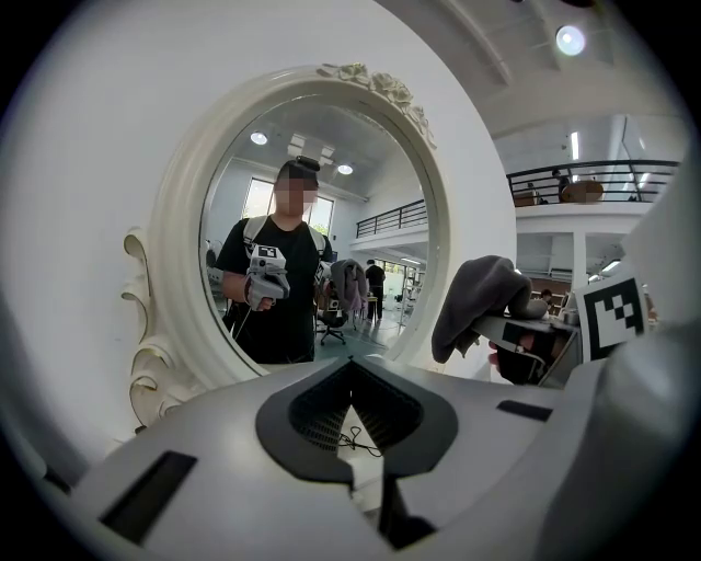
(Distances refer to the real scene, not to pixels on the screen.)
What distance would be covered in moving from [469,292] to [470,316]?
25 mm

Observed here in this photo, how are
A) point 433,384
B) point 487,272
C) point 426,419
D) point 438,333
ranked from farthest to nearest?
1. point 438,333
2. point 487,272
3. point 433,384
4. point 426,419

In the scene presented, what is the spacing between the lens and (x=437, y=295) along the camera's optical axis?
35.7cm

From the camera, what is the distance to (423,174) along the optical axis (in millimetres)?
348

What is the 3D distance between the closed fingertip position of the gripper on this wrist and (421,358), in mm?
313

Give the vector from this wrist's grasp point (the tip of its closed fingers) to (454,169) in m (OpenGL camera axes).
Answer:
(0.261, 0.339, -0.231)

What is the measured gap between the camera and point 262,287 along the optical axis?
0.396 metres

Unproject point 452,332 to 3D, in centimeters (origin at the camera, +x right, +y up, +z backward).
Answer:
(10.9, -5.7, -15.5)

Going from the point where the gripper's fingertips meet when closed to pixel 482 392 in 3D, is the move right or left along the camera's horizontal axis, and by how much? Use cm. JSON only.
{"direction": "right", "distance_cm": 4.9}

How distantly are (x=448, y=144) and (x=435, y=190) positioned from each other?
147 millimetres

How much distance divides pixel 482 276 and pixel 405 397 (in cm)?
15.0

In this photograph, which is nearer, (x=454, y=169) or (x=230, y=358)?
(x=230, y=358)

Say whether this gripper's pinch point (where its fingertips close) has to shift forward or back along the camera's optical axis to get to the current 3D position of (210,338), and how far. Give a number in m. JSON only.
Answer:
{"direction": "forward", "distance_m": 0.043}

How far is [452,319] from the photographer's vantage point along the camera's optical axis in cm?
15.5

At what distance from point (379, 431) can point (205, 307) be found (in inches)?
8.25

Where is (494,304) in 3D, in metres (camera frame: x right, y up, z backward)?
(0.148, -0.026, -0.137)

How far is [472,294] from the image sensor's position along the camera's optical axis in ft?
0.476

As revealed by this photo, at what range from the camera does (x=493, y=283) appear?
13.3cm

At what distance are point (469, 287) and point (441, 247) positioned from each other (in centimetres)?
25.0

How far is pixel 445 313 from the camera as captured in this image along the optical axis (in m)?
0.163

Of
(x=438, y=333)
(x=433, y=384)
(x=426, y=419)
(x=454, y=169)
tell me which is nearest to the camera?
(x=426, y=419)

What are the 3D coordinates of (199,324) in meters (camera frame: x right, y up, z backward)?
(-0.165, -0.051, -0.142)

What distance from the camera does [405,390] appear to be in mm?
64

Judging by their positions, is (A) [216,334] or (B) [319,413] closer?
(B) [319,413]

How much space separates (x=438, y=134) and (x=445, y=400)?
0.509 metres

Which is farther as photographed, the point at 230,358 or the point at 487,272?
the point at 230,358

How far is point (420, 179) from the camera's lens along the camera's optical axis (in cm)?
36.1
